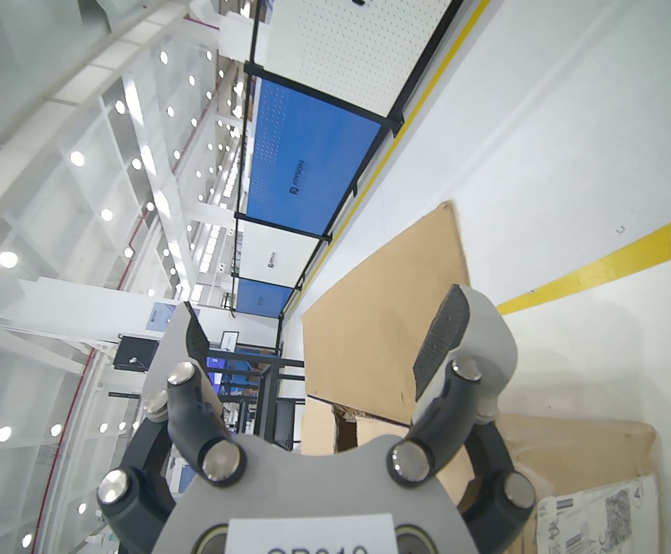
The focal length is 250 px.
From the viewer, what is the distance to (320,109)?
1782mm

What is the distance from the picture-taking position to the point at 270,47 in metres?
1.467

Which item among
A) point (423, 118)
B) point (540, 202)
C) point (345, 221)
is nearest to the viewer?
point (540, 202)

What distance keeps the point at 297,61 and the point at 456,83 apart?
0.991 m

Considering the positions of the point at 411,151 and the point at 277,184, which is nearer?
the point at 411,151

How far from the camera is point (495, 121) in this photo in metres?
1.023

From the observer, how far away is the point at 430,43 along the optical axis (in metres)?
1.408

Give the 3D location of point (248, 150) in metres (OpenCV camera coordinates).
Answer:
(-0.648, -1.127, 2.097)

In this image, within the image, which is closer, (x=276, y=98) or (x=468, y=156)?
(x=468, y=156)

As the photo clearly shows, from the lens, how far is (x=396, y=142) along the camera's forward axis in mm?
1874

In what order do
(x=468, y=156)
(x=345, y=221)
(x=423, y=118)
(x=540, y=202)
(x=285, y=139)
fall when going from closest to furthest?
(x=540, y=202) < (x=468, y=156) < (x=423, y=118) < (x=285, y=139) < (x=345, y=221)

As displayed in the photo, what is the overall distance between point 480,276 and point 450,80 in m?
1.213

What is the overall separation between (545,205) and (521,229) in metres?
0.107

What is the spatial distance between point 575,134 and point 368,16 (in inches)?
53.05

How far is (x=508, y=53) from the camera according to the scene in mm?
970

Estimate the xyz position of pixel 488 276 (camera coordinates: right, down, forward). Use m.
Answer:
(0.643, -0.028, 0.967)

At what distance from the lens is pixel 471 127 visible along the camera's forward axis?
115.7 centimetres

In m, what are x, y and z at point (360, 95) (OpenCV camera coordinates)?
(0.255, -1.332, 1.694)

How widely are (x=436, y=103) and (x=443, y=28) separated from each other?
440 mm

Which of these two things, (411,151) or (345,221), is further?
(345,221)

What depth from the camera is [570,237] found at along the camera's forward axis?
2.316 feet

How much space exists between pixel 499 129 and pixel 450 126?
380mm

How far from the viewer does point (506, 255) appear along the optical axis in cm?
90.5
